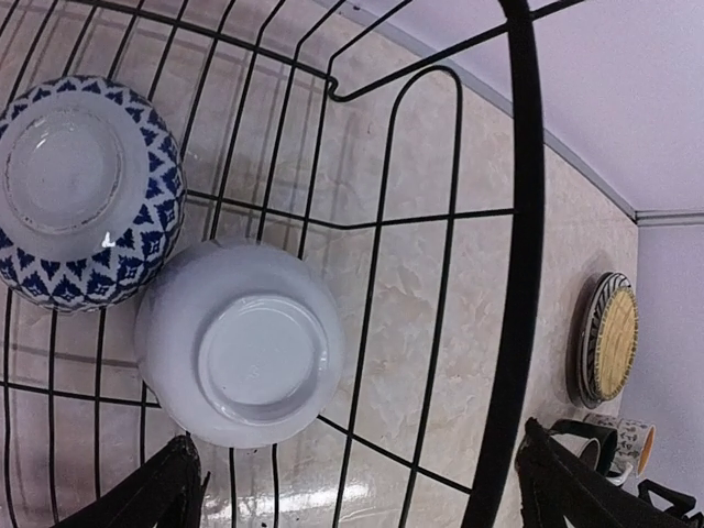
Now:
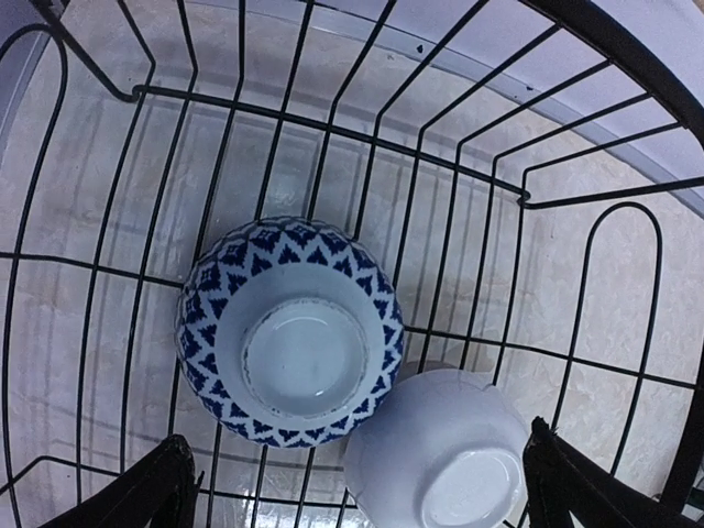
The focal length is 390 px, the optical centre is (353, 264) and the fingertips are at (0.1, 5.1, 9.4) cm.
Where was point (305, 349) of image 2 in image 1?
[66, 163]
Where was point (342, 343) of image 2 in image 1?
[101, 155]
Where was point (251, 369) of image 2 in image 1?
[11, 175]
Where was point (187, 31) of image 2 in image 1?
out of view
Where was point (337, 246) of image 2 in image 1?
[114, 84]
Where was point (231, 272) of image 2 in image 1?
[17, 103]
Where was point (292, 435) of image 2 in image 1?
[54, 268]
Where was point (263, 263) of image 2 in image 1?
[44, 92]
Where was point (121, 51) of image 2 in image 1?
out of view
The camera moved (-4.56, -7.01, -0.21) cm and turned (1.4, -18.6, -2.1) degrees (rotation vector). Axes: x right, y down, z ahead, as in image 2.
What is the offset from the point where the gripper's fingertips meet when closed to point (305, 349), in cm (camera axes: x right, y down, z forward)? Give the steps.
Same point in image 1: (66, 163)
Lens distortion: too large to triangulate
Depth ≈ 14.3 cm
Right of the camera = (x - centre x) * depth / focal length = (305 - 353) * 14.3 / 390 = -1.8 cm
Down from the camera = (y - centre y) * depth / focal length = (349 - 264) * 14.3 / 390 = 3.1 cm
Offset = (right, down, depth) - fingertips = (-1.8, 3.1, 14.3) - (0.1, 5.1, 9.4) = (-1.9, -2.0, 4.9) cm
Between the fingers? no
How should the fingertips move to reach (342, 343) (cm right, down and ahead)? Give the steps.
Same point in image 1: (101, 155)
Lens distortion: too large to triangulate
Depth ≈ 14.5 cm
Right of the camera = (x - centre x) * depth / focal length = (342 - 353) * 14.5 / 390 = -0.4 cm
Down from the camera = (y - centre y) * depth / focal length = (343 - 264) * 14.5 / 390 = 2.9 cm
Offset = (right, down, depth) - fingertips = (-0.4, 2.9, 14.5) - (0.1, 5.1, 9.4) = (-0.5, -2.2, 5.1) cm
Between the fingers? no
